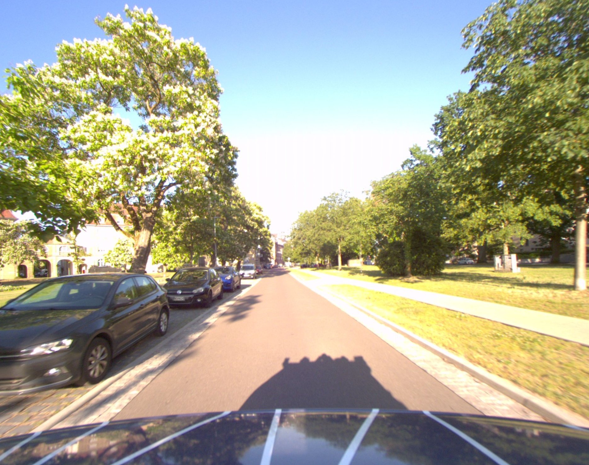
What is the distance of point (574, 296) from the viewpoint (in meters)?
8.35

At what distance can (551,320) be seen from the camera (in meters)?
6.57

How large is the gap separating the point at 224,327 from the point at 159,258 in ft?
218

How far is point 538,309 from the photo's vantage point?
7700 mm

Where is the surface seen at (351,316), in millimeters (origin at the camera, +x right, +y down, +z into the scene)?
(1684, 2539, 8456)

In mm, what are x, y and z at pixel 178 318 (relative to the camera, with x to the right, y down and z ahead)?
(-3609, 2677, 8472)

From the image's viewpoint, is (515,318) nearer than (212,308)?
Yes

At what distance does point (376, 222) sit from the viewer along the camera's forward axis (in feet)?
63.2

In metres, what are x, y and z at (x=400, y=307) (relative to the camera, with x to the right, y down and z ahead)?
(3.40, 2.43, 9.23)

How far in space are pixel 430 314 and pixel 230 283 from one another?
1059 cm

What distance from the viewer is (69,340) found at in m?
3.29

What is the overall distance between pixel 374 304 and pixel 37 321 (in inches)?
364

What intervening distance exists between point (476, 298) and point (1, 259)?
73782 millimetres

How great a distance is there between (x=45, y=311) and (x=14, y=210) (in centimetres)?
457

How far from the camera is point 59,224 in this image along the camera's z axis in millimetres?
8759

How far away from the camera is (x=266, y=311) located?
373 inches

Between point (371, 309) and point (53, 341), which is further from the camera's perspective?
point (371, 309)

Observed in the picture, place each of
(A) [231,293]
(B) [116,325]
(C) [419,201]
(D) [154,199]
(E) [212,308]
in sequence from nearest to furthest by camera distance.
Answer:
1. (B) [116,325]
2. (E) [212,308]
3. (A) [231,293]
4. (C) [419,201]
5. (D) [154,199]

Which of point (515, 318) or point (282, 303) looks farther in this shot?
point (282, 303)

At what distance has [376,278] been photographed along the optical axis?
72.2ft

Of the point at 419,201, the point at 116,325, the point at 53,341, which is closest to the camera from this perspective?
the point at 53,341

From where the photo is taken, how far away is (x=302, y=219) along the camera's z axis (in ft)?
184

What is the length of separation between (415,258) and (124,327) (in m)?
18.9
